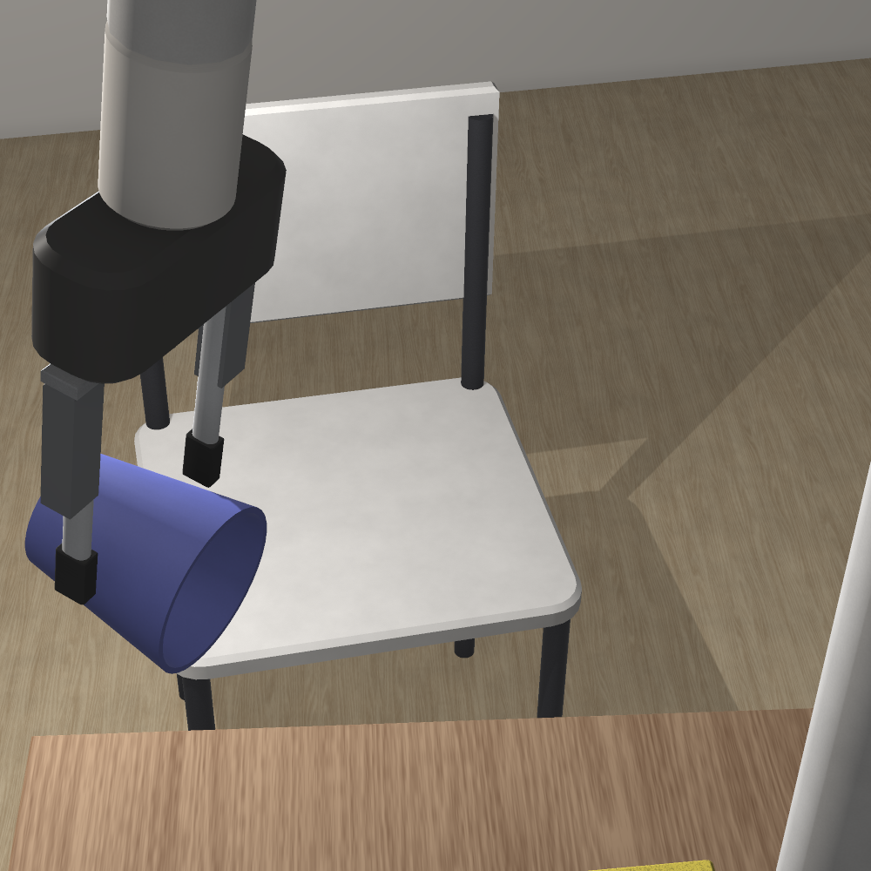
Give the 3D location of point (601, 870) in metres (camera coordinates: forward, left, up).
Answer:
(0.919, -0.092, -0.241)

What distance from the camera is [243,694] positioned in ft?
7.32

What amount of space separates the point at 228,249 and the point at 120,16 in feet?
0.35

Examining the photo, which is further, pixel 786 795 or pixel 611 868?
pixel 786 795

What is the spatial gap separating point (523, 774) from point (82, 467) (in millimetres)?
453

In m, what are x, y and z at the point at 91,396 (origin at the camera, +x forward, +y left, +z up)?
(0.623, 0.129, 0.015)

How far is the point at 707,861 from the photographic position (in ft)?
3.03

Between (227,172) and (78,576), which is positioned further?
(78,576)

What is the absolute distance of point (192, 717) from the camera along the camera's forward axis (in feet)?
5.57

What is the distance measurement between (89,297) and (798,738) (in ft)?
2.02

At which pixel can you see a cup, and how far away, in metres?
[158,557], 0.701 metres

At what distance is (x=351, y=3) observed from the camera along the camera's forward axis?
344.1 cm

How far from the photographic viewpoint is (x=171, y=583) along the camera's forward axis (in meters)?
0.70

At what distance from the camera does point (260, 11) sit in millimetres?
3409

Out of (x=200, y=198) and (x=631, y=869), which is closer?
(x=200, y=198)

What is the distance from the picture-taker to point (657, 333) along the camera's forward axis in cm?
291.6

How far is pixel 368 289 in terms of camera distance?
189.8 centimetres

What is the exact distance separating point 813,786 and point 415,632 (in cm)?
109.7
